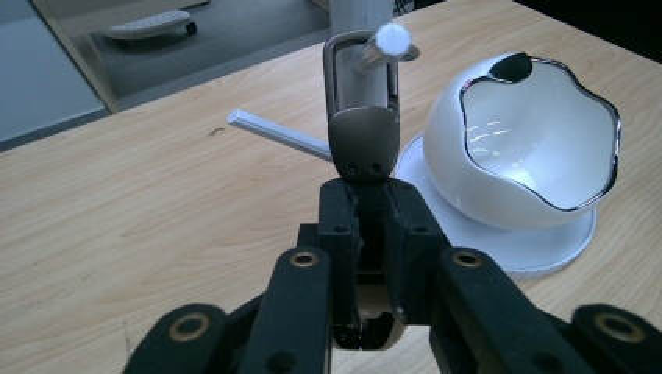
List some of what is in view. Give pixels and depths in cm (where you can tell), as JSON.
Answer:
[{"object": "short white peg", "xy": [387, 42]}, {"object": "dark metal clip", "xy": [361, 117], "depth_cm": 10.7}, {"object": "thin white rod", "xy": [278, 133], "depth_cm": 14.2}, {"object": "white bowl", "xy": [530, 147], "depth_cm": 29.5}]

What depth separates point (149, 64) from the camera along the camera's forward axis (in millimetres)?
1614

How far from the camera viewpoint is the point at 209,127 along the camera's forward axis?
38.2 centimetres

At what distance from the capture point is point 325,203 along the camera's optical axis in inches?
3.77

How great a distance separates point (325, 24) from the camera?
1.795 m

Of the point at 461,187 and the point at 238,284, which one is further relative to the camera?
the point at 238,284

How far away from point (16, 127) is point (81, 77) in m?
0.277

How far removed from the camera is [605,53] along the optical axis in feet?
1.466

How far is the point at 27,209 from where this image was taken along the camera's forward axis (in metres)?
0.318

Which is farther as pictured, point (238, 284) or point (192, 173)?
point (192, 173)

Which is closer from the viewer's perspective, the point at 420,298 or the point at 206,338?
the point at 206,338

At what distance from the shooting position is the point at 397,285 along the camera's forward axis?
84mm

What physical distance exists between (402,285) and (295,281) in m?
0.030

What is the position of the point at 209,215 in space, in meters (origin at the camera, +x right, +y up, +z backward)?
(-0.109, -0.026, -0.305)

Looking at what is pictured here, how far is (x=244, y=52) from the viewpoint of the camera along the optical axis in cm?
164.9

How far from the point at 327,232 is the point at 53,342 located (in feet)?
0.899

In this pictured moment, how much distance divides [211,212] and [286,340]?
274mm

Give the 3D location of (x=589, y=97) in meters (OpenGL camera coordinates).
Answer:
(0.195, 0.068, -0.253)
